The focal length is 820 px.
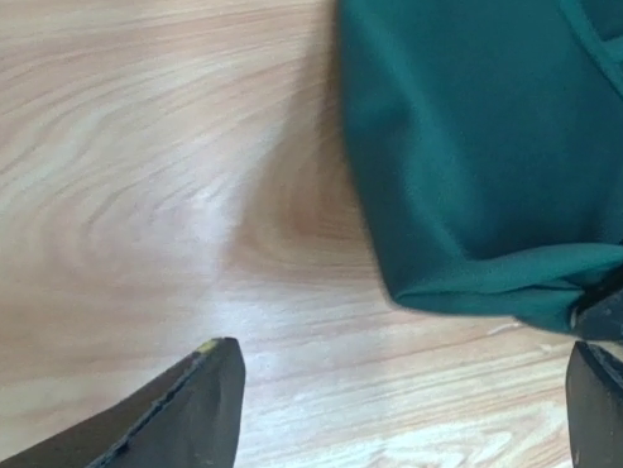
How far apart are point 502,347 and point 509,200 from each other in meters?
0.048

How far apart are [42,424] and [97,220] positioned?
5.0 cm

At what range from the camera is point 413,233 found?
9.28 inches

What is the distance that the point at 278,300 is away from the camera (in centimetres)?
22.8

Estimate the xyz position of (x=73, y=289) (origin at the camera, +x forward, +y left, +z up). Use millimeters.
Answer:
(203, 56, -13)

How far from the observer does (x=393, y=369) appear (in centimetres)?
24.5

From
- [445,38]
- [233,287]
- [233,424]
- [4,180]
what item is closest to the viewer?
[233,424]

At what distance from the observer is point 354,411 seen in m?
0.239

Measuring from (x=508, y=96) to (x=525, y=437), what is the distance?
11.3 centimetres

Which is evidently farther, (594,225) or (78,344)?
(594,225)

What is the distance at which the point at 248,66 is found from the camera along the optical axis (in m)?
0.222

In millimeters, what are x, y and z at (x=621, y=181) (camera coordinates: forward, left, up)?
(276, -108, 18)

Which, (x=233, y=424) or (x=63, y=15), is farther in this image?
(x=63, y=15)

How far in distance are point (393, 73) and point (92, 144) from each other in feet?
0.282

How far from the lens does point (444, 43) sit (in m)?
0.250

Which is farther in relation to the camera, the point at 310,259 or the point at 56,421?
the point at 310,259

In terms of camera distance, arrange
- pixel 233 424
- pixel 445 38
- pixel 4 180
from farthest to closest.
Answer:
1. pixel 445 38
2. pixel 4 180
3. pixel 233 424

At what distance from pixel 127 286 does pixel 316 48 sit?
83mm

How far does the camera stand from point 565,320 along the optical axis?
232 mm

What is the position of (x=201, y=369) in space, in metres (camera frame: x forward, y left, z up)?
(0.128, 0.016, -0.021)

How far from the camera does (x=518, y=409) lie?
0.878 feet

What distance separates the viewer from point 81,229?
20.4 cm

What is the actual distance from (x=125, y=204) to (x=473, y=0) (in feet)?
0.410
